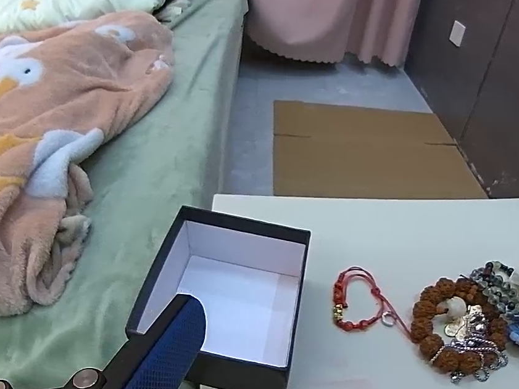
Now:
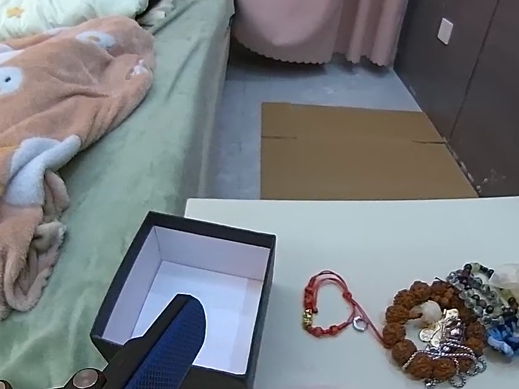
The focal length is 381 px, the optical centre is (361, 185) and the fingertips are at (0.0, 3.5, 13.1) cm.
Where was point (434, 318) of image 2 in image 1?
[460, 313]
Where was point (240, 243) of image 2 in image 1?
[274, 238]
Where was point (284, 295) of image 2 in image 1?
[314, 290]
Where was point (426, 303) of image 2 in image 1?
[452, 299]
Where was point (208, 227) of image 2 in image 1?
[241, 222]
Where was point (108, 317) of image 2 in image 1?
[142, 311]
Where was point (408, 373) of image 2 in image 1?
[435, 366]
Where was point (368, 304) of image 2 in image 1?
[395, 300]
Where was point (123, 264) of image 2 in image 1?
[157, 258]
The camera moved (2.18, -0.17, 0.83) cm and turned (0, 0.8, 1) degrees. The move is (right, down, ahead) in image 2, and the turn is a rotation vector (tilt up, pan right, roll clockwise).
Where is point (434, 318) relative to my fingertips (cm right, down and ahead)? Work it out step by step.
In image 1: (460, 313)
Lens distortion: too large to triangulate
Estimated depth ≈ 29.5 cm
Right of the camera ≈ 6.0 cm
Down from the camera ≈ 10.9 cm
Offset = (right, down, depth) − fingertips = (6.0, 10.9, 29.5) − (0.0, 3.5, 13.1) = (6.0, 7.4, 16.4) cm
Between the fingers? no
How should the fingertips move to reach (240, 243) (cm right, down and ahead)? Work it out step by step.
In image 1: (274, 238)
Lens distortion: too large to triangulate
Estimated depth ≈ 27.5 cm
Right of the camera ≈ -9.1 cm
Down from the camera ≈ 4.3 cm
Offset = (right, down, depth) − fingertips = (-9.1, 4.3, 27.5) − (0.0, 3.5, 13.1) = (-9.1, 0.8, 14.4) cm
Between the fingers? no
